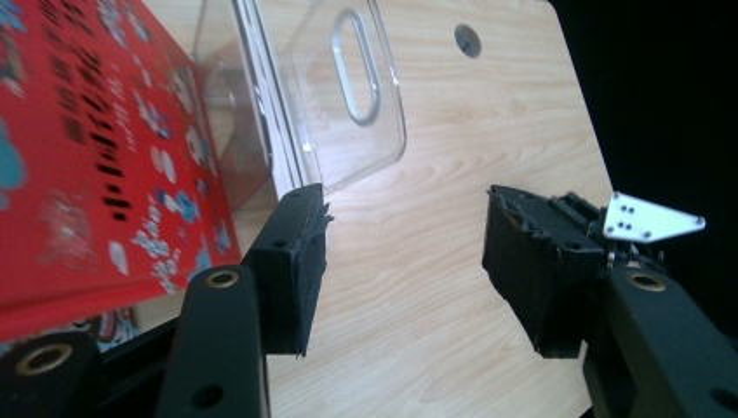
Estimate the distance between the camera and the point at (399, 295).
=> 380 mm
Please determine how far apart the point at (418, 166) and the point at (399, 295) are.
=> 144 mm
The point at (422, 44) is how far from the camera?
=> 468 mm
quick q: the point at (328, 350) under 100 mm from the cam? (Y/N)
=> N
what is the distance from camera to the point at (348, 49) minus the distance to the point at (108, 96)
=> 113 mm
